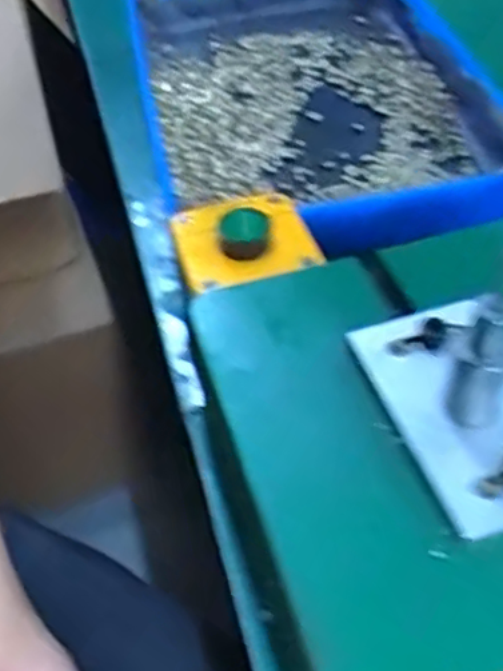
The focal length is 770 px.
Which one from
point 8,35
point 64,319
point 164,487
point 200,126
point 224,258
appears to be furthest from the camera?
point 164,487

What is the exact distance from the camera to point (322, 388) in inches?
12.84

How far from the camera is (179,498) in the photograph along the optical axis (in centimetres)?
106.1

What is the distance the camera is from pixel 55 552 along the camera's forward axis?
1.717 ft

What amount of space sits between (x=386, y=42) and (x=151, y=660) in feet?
1.580

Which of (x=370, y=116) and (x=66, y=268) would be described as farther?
(x=66, y=268)

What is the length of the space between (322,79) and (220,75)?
0.080m

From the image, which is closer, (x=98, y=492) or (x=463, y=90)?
(x=463, y=90)

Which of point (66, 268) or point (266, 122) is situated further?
point (66, 268)

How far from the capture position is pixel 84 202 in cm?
96.3

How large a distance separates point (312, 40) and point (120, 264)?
47.1 cm

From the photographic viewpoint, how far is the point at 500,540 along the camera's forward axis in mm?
279

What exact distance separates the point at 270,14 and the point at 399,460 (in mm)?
475

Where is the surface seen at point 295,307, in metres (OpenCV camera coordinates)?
(0.020, -0.013, 0.352)

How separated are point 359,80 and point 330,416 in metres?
0.346

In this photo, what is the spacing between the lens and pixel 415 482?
291 mm

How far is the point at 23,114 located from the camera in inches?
28.26

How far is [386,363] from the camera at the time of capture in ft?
1.052

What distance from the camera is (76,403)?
109.3 centimetres

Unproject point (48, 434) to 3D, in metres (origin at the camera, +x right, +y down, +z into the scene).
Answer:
(-0.294, 0.143, 1.109)

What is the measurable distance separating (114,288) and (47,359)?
166 mm

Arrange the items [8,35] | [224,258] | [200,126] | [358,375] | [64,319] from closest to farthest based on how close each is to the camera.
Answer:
[358,375] < [224,258] < [200,126] < [8,35] < [64,319]

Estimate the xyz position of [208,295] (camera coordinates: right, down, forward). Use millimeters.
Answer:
(-21, -19, 370)
